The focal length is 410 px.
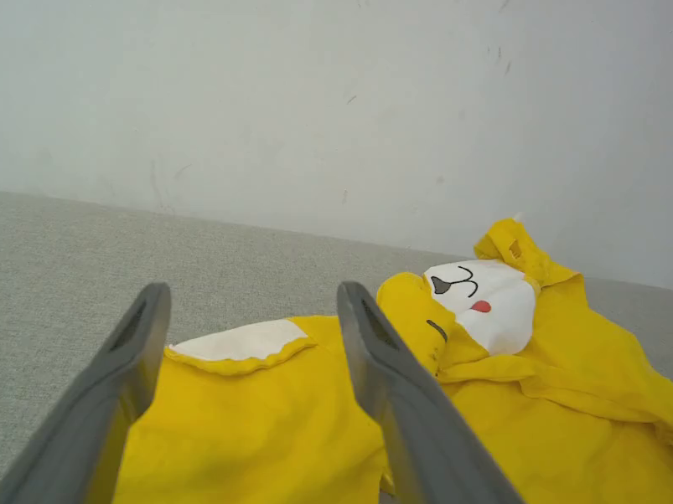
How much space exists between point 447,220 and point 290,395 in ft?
1.67

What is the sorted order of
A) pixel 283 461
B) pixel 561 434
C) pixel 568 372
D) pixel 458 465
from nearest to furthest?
pixel 458 465
pixel 283 461
pixel 561 434
pixel 568 372

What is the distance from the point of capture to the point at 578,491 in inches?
8.97

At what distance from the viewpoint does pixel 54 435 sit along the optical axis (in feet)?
0.19

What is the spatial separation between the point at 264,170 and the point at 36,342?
1.283 feet

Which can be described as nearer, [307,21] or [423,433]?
[423,433]

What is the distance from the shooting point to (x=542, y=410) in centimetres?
27.4

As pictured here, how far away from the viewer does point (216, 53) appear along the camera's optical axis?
47.1cm

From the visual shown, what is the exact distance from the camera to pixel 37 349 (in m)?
0.21

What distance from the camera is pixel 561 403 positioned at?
0.929 ft

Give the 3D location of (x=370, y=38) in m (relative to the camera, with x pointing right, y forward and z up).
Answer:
(0.040, 0.497, 0.254)

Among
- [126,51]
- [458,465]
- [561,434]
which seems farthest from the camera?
[126,51]

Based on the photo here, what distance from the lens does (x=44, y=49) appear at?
0.43m

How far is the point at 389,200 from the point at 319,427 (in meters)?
0.47

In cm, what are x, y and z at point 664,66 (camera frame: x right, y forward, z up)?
(42.2, 58.3, 24.1)

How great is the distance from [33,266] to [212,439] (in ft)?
0.67

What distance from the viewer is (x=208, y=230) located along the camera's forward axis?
1.302ft

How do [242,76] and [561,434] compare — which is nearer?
[561,434]

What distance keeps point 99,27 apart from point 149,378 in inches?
20.05

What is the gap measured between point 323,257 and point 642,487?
26.2 cm

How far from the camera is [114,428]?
0.216 feet

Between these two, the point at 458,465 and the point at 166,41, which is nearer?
the point at 458,465

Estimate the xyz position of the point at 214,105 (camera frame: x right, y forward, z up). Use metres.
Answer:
(-0.154, 0.504, 0.186)
